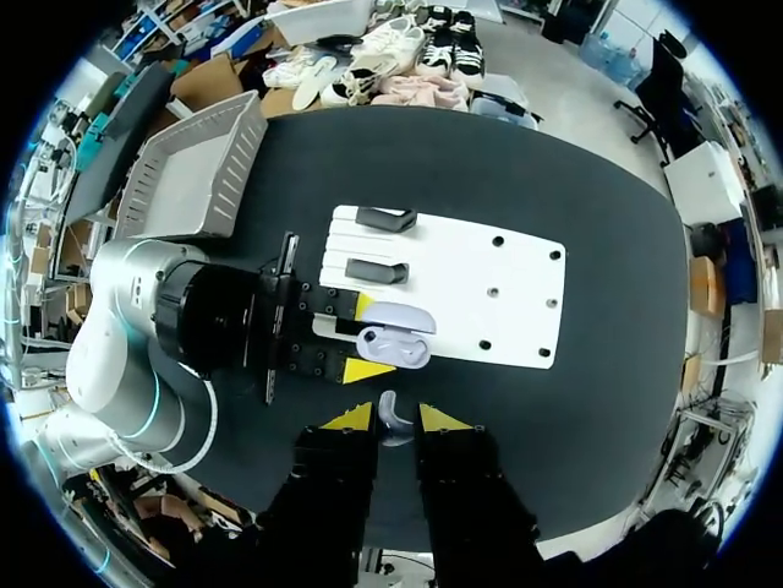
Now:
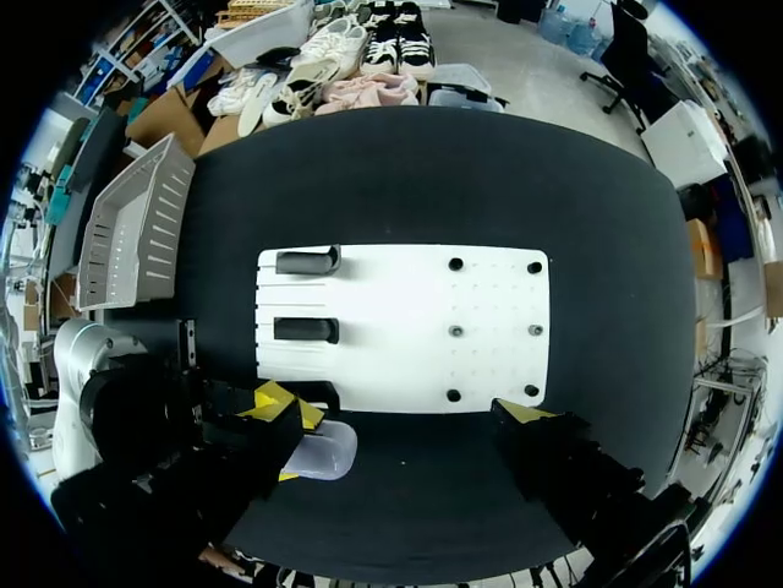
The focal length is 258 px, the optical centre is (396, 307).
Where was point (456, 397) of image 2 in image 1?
[487, 346]
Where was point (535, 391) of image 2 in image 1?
[547, 353]
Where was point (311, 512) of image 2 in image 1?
hidden
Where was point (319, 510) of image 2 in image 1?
hidden
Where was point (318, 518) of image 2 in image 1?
hidden
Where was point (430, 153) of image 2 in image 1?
[483, 154]
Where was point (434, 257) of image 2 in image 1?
[481, 233]
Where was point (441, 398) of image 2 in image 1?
[474, 346]
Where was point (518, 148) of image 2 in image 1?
[551, 163]
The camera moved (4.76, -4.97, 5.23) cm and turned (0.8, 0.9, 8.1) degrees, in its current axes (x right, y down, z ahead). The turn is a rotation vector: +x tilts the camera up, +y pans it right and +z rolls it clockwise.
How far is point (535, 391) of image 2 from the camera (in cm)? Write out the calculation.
Match in image 1: (547, 353)
Lens distortion: too large to triangulate
Depth ≈ 21.8 cm
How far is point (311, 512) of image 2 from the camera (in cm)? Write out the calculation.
Match in image 1: hidden, so can't triangulate
Depth ≈ 24.2 cm
